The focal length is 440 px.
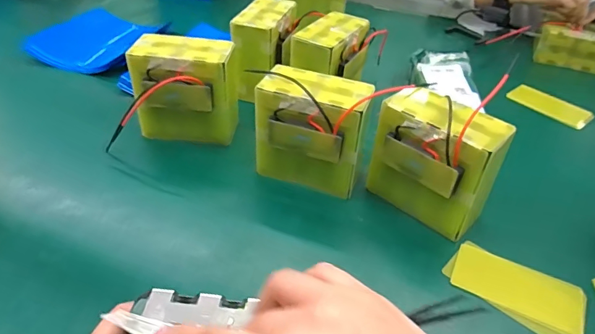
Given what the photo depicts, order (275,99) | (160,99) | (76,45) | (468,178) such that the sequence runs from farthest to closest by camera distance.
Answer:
1. (76,45)
2. (160,99)
3. (275,99)
4. (468,178)

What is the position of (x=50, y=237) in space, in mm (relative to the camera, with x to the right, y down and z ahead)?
(-303, 87, 537)

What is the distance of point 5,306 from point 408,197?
18.70 inches

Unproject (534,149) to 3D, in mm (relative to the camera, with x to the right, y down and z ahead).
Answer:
(452, -33, 832)

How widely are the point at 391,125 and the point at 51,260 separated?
1.421 ft

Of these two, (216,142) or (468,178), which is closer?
(468,178)

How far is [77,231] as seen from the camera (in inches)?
21.54

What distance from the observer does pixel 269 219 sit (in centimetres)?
57.0

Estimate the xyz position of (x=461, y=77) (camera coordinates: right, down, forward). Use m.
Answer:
(0.300, -0.164, 0.797)

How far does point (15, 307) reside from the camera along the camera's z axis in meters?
0.468

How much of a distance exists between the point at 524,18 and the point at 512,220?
59.0 cm

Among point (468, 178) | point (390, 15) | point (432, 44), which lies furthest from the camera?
point (390, 15)

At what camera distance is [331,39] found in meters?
0.670

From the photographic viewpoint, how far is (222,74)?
2.014 feet

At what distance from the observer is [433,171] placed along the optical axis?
49.7 centimetres

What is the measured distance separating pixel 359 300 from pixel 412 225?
393 mm

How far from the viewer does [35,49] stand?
0.815m

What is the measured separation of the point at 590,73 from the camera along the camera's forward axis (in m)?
0.919

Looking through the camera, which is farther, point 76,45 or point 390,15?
point 390,15

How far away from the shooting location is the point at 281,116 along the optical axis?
555 millimetres

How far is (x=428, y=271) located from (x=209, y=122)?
378 millimetres

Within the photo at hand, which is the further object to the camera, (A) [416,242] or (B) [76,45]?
(B) [76,45]

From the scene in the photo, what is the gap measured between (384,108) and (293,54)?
21.4 centimetres
